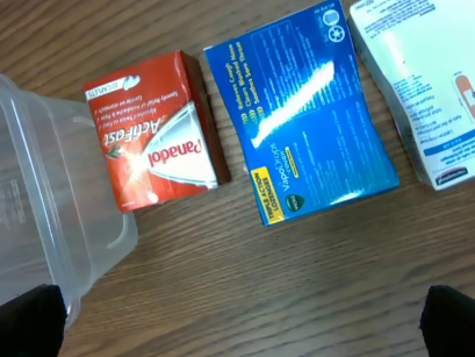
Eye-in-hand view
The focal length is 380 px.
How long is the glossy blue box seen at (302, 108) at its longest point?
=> close to 109 millimetres
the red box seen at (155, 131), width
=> 74 millimetres, roughly.
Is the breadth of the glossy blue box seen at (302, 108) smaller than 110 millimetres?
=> Yes.
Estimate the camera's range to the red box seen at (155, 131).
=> I'd say 235 millimetres.
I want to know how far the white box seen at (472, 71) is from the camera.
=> I'd estimate 185 millimetres.
